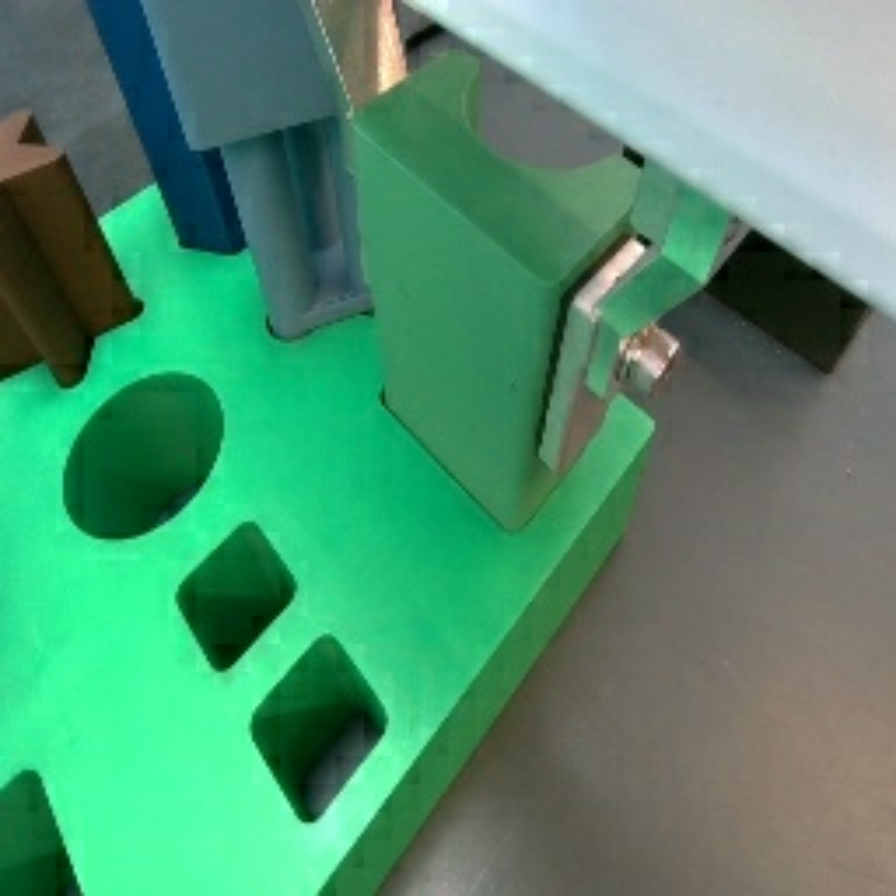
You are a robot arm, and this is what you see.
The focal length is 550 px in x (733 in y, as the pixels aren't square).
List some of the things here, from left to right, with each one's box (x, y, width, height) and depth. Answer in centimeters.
1. brown plastic block: [0, 112, 140, 273], 19.2 cm
2. green board with holes: [0, 189, 651, 707], 19.2 cm
3. blue plastic block: [88, 0, 157, 252], 21.0 cm
4. gray plastic block: [224, 119, 147, 221], 17.3 cm
5. green plastic block: [354, 52, 286, 476], 11.6 cm

